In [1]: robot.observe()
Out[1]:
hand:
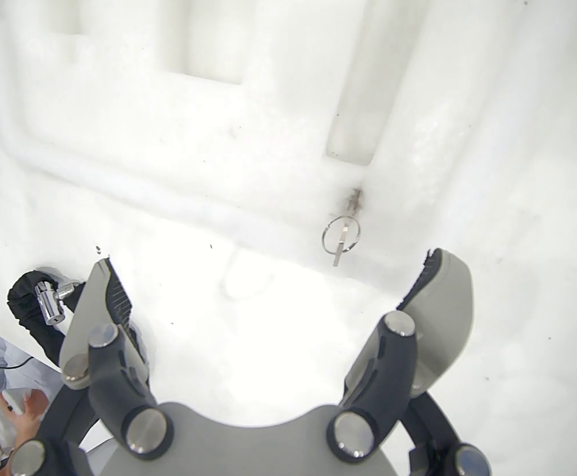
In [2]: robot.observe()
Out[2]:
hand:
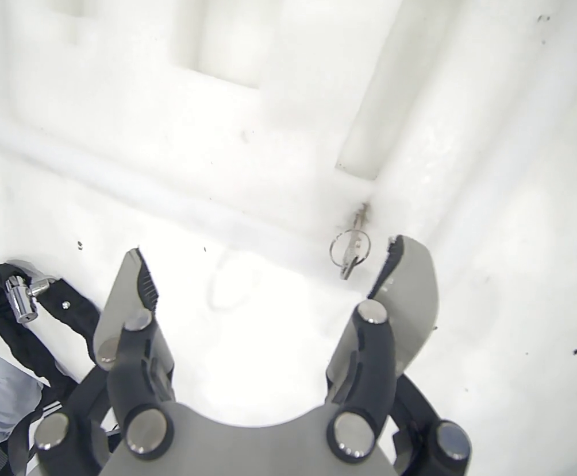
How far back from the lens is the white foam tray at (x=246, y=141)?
14.2 cm
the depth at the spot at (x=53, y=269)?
26.4 cm
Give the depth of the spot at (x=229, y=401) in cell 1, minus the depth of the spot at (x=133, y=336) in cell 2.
21.9 cm
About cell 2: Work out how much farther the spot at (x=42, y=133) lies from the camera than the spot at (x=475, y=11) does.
5.3 cm
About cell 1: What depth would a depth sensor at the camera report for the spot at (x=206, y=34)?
13.0 cm
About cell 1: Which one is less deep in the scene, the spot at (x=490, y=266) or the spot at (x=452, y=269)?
The spot at (x=452, y=269)
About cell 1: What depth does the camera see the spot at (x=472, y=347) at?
19.0 cm
